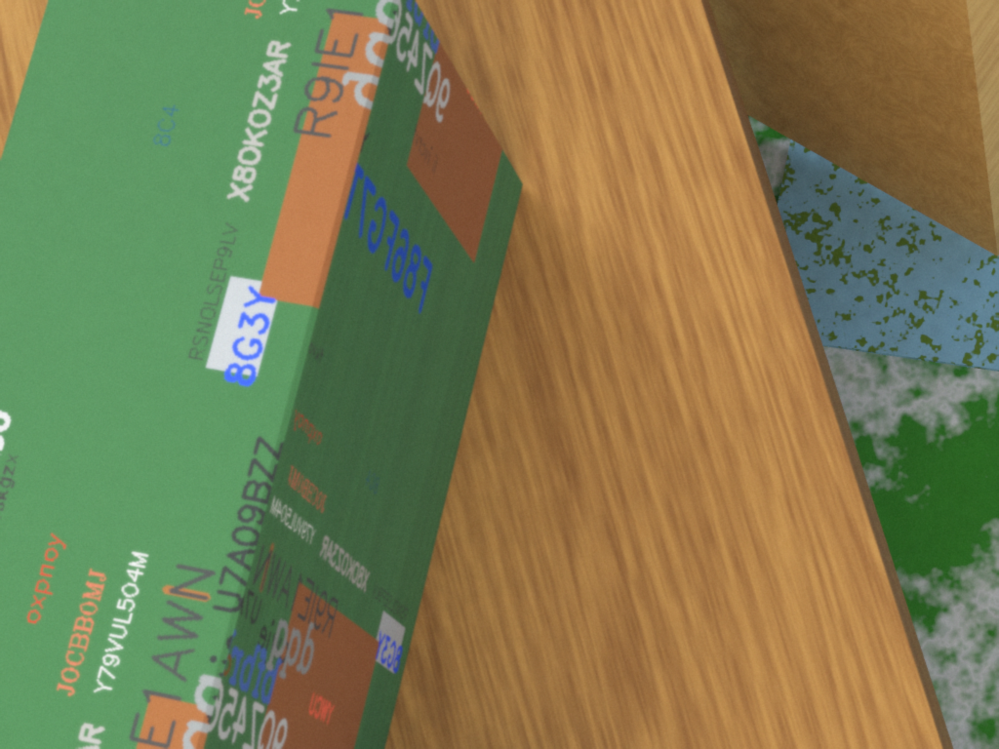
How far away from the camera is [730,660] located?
45.6 cm

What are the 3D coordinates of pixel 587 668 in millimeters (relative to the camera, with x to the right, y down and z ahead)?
(16, 53, 462)

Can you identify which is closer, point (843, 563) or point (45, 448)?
point (45, 448)

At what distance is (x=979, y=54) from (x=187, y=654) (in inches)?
14.02

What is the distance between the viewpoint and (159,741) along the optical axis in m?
0.380

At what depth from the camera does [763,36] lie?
0.758 m

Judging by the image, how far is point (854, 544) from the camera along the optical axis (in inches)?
18.01

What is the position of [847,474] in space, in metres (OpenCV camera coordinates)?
(0.062, 0.018, 0.462)

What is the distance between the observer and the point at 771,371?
470 mm

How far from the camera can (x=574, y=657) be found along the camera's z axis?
46.3cm

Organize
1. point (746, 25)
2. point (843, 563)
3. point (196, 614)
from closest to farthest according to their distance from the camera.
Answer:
1. point (196, 614)
2. point (843, 563)
3. point (746, 25)

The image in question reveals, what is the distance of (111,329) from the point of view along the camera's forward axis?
40.2 cm

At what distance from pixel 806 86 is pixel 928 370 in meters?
0.099

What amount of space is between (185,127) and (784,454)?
127 millimetres

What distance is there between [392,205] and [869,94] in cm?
35.0

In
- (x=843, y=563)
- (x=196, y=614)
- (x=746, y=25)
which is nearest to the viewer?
(x=196, y=614)

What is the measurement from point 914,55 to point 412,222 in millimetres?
295

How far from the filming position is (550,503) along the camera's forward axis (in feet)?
1.549

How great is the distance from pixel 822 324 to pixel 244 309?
17.31 inches

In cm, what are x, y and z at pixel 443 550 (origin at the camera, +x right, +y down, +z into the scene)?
(-1.0, 3.2, 47.4)

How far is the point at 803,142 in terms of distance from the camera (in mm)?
830

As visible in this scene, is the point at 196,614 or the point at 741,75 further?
the point at 741,75
